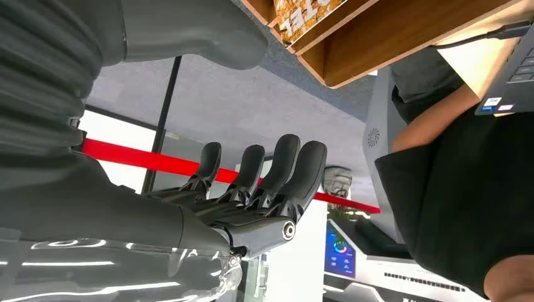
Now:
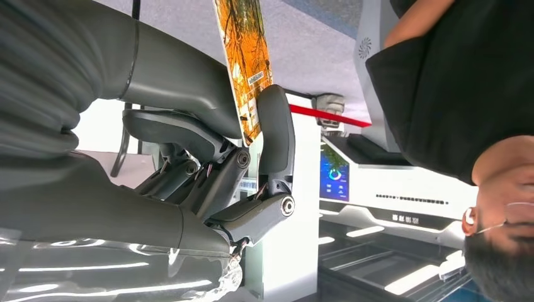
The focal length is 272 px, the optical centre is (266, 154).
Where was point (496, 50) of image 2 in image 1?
[496, 167]
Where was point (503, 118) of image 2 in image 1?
[511, 235]
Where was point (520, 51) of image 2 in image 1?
[519, 172]
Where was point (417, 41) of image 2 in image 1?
[423, 149]
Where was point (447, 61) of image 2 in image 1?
[451, 171]
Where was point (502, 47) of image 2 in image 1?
[501, 166]
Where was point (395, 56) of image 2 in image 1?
[403, 161]
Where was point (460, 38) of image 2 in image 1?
[462, 152]
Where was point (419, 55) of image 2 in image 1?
[425, 161]
